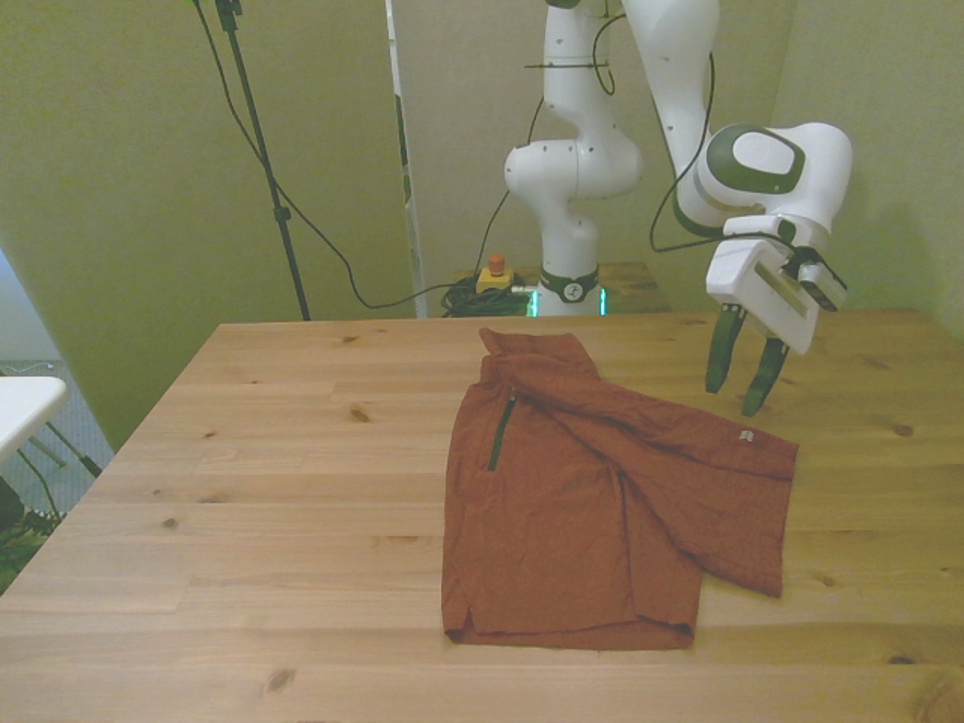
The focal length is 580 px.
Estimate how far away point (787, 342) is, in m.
0.715
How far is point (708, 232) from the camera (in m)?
0.797
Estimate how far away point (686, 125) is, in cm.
80.0
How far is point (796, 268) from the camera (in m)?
0.671
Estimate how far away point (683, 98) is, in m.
0.794
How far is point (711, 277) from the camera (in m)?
0.647
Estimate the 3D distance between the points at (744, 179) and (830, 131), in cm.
12.1
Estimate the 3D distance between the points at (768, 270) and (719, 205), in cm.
11.1
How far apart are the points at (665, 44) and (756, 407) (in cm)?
46.6
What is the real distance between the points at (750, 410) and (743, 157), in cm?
29.6
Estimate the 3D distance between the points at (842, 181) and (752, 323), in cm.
18.7
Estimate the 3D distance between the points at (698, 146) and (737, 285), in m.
0.274
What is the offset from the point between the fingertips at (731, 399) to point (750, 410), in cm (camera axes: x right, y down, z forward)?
3.2, 1.4, 2.0
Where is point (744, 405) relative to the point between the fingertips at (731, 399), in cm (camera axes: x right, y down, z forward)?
2.9, 0.9, 2.8
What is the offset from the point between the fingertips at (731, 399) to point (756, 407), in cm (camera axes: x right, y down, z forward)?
3.8, 1.0, 1.6
